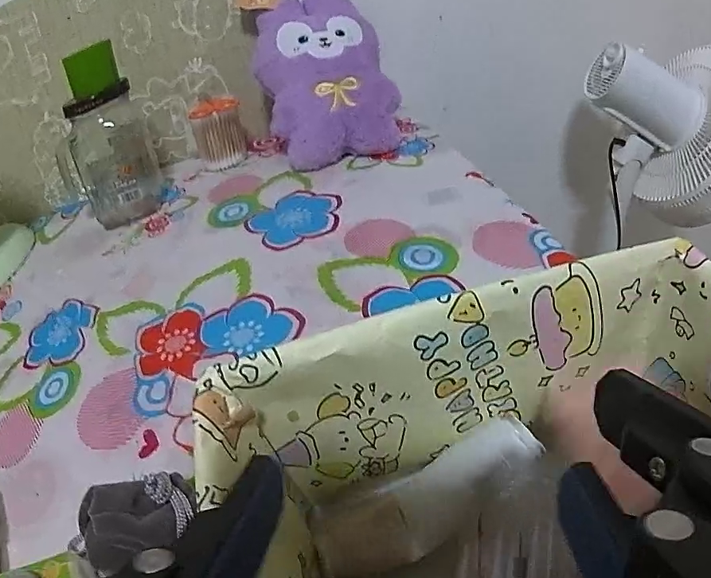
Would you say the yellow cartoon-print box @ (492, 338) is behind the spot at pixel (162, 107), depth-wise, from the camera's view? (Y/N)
N
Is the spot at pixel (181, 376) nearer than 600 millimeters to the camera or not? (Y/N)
Y
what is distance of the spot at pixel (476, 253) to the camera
342 millimeters
